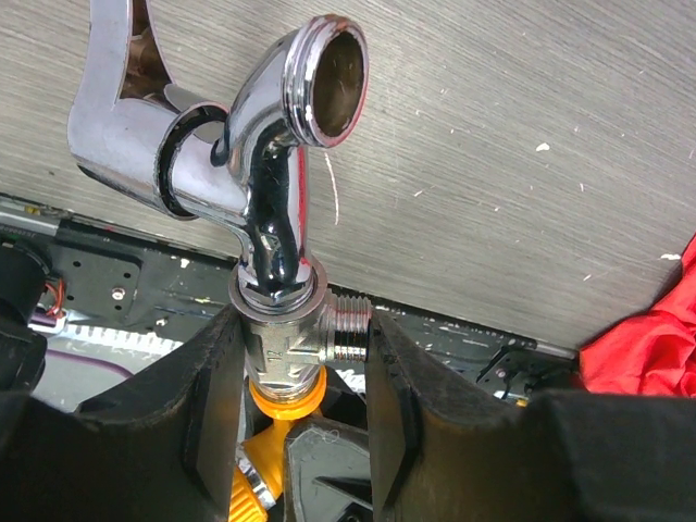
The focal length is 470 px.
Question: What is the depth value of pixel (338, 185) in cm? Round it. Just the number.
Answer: 38

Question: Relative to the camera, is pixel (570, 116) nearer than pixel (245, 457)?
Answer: no

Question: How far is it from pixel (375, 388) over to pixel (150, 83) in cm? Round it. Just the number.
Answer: 9

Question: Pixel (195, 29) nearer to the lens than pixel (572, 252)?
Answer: yes

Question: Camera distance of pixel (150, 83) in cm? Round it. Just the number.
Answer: 11

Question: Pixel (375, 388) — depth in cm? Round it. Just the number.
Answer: 10

